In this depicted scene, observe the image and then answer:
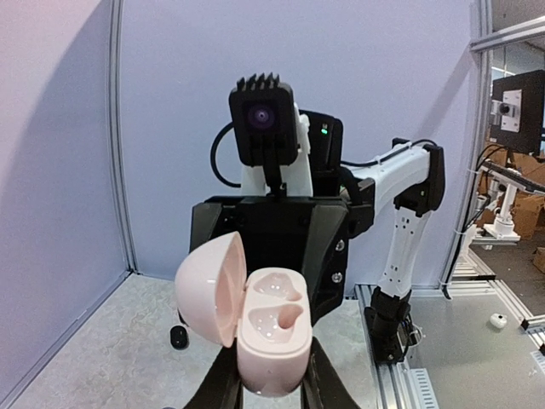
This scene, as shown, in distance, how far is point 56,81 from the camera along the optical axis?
1.687 ft

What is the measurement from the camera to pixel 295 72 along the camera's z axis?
67.2 cm

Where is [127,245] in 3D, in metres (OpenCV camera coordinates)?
(-0.473, 0.149, 0.875)

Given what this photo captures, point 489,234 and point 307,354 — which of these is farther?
point 489,234

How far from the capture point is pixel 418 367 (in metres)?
0.511

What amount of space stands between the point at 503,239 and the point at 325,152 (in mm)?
1346

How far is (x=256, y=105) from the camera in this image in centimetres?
15.4

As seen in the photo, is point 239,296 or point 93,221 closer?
point 239,296

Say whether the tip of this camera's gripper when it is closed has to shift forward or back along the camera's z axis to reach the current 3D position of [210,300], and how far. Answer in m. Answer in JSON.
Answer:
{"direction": "back", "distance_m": 0.019}

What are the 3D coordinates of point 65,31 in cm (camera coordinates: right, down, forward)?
(-49.6, -40.8, 49.7)

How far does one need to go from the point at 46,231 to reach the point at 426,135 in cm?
96.7

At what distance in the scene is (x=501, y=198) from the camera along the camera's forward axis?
43.30 inches

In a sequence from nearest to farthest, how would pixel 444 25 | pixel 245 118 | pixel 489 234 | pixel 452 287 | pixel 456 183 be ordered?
pixel 245 118 < pixel 444 25 < pixel 456 183 < pixel 452 287 < pixel 489 234

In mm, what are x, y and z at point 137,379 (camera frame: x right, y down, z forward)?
(-271, 365, 472)

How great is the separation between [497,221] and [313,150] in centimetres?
136.5

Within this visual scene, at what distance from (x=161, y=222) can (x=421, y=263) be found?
80.6 cm

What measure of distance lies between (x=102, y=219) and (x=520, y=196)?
4.001 meters

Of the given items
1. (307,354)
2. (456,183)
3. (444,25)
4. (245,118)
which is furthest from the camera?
(456,183)

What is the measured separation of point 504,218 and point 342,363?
1129mm

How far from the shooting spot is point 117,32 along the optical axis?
67.5 centimetres

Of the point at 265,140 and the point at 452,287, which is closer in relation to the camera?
the point at 265,140

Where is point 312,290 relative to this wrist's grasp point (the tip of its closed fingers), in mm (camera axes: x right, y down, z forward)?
(18, -13, 32)

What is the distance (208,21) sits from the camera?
2.146 feet

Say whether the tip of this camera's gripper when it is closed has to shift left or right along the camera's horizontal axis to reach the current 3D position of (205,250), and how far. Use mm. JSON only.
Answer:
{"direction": "left", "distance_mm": 21}

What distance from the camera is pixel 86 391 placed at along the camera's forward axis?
0.412 m

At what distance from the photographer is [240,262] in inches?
3.84

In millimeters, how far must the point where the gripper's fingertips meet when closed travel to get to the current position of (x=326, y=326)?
643
